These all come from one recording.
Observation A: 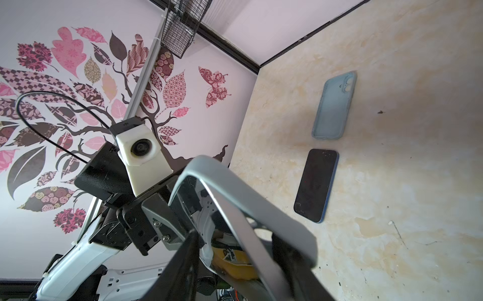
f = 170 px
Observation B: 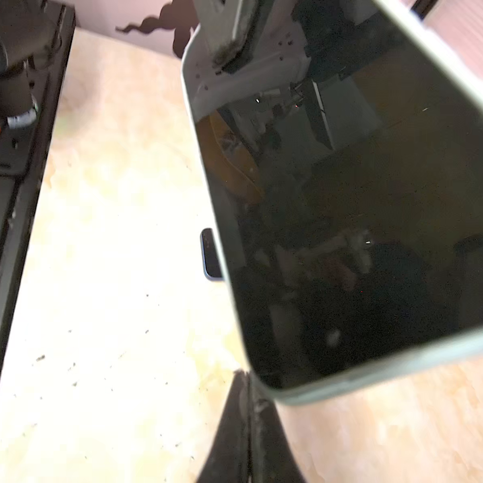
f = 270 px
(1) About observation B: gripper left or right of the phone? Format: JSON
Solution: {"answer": "left"}
